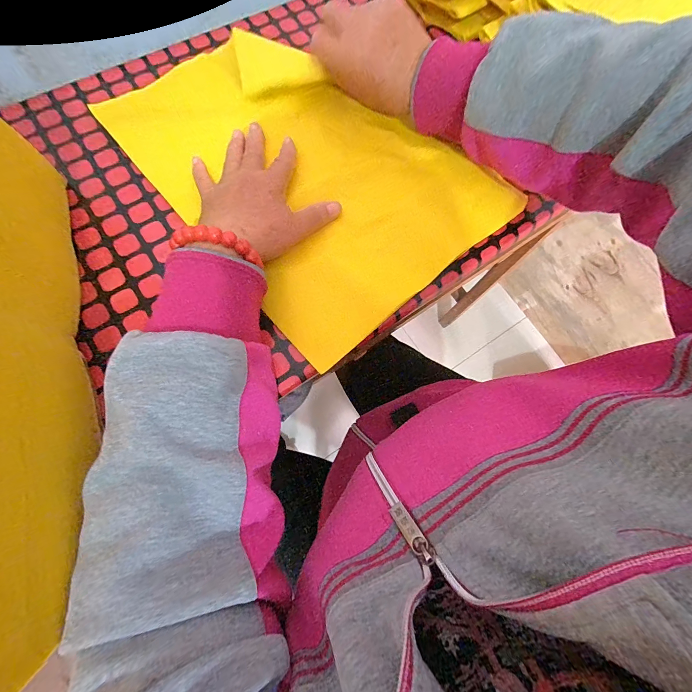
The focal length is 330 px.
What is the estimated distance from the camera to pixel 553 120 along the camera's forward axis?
0.819ft

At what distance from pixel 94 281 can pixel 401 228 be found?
0.28 m

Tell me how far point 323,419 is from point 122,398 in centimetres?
83.5

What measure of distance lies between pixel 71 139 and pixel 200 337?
11.93 inches

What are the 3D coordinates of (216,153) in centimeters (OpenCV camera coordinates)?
(-12.9, -19.2, 32.4)

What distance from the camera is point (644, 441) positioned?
161mm

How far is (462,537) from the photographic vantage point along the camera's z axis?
0.19 meters

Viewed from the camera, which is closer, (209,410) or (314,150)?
(209,410)

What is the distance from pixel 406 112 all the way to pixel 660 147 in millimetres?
212

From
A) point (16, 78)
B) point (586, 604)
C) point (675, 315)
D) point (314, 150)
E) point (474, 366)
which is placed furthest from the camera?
point (474, 366)

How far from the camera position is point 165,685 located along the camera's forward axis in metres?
0.15

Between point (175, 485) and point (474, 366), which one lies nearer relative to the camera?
point (175, 485)

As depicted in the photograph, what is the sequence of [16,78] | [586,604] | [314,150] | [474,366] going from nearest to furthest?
1. [586,604]
2. [314,150]
3. [16,78]
4. [474,366]

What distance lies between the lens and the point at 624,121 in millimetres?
219

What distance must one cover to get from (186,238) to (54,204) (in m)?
0.15

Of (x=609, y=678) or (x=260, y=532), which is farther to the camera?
(x=260, y=532)

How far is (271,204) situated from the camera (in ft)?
0.89

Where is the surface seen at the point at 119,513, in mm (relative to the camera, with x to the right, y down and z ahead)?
(-127, 94, 182)

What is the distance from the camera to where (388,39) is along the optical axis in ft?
0.96

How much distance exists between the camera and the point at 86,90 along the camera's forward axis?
0.35 meters

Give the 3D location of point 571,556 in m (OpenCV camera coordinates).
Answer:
(0.098, 0.092, 0.142)

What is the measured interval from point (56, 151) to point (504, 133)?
423 millimetres

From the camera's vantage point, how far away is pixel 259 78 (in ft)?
1.14
